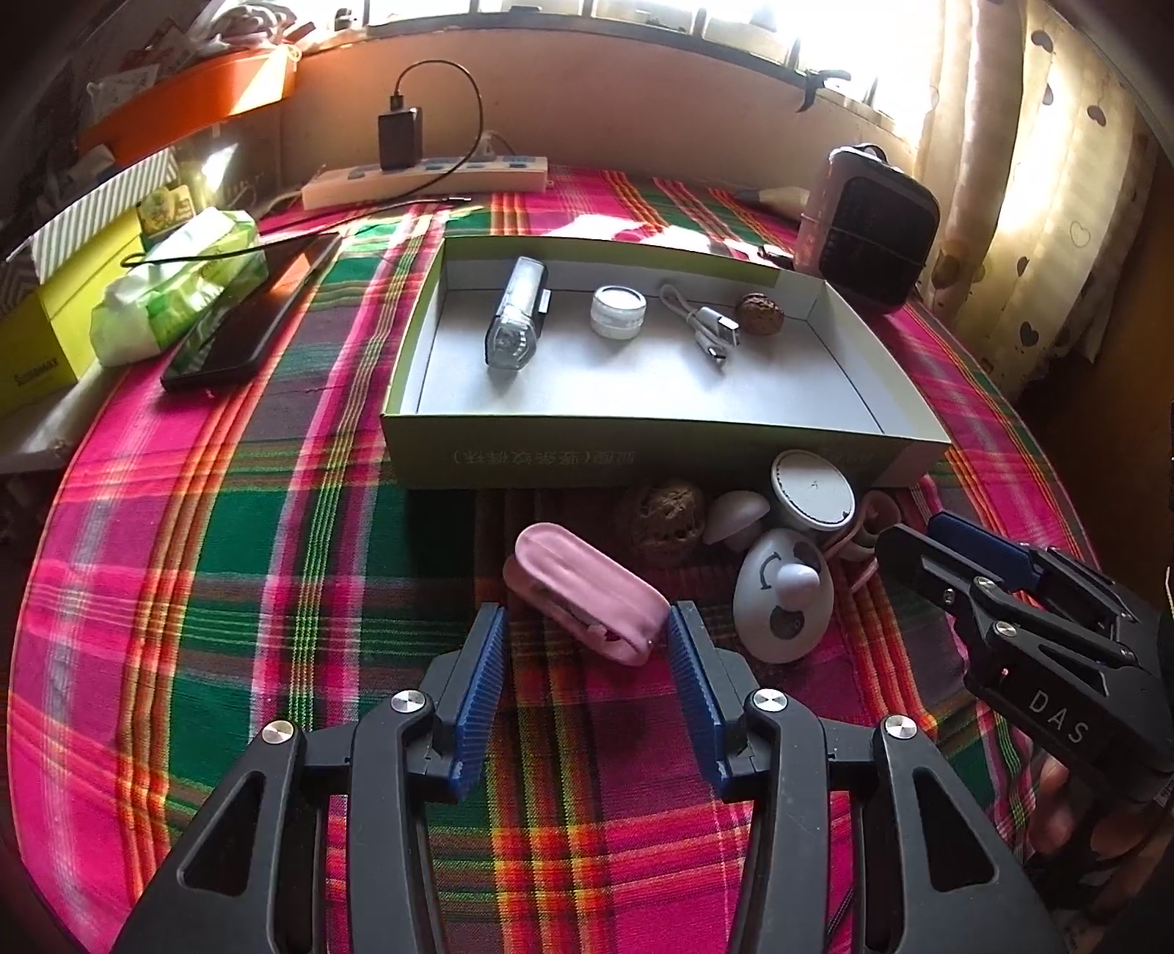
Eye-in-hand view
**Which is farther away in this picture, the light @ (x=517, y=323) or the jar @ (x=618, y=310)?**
The jar

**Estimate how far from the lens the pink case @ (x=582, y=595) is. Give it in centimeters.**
11.6 cm

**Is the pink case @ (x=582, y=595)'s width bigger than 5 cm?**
No

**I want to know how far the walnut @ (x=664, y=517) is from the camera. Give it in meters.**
0.131 m

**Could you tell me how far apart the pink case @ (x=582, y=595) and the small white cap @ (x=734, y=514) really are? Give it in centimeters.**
5.7 cm

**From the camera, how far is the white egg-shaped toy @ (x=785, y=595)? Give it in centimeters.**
12.5 cm

